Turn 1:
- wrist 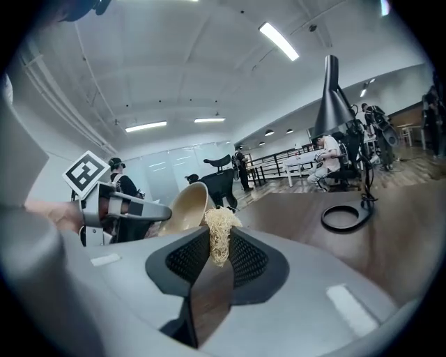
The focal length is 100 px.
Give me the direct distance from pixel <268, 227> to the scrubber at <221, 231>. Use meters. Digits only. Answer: 0.34
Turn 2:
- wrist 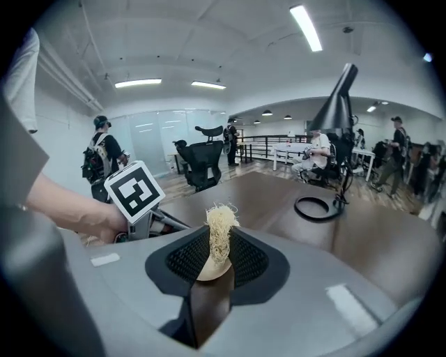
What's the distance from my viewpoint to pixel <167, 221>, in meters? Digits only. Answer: 0.16
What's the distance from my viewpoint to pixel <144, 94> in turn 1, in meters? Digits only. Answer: 2.12
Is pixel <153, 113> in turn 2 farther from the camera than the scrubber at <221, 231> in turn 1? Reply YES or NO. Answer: YES
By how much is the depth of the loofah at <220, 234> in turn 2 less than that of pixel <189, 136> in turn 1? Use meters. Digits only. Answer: 4.11
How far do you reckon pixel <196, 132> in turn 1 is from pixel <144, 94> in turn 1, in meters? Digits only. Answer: 2.50
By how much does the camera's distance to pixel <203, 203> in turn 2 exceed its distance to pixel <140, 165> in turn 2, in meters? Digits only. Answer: 0.30
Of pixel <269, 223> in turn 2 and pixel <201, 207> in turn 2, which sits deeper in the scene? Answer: pixel <201, 207> in turn 2
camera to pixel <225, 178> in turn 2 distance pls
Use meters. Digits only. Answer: 2.61
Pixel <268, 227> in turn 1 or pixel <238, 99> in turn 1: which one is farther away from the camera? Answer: pixel <238, 99> in turn 1
